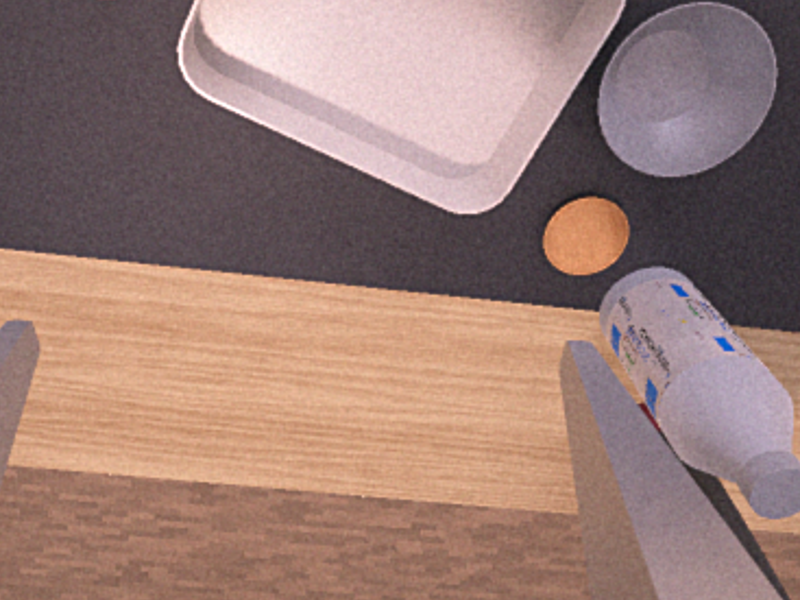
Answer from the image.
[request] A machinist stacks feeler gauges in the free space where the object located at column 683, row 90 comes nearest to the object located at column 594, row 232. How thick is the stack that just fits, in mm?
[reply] 36 mm.
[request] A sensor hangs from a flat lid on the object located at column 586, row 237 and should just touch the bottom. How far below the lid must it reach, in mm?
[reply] 6 mm.
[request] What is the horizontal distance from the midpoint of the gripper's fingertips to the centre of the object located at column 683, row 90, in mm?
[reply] 202 mm.
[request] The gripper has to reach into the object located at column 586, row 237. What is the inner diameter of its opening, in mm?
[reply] 48 mm.
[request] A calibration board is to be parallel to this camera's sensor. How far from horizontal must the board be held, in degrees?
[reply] 30°.
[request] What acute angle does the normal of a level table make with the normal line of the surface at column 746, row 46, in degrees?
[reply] 61°.
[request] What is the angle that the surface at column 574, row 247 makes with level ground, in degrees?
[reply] 1°.
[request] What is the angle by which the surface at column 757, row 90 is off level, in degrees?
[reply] 65°.
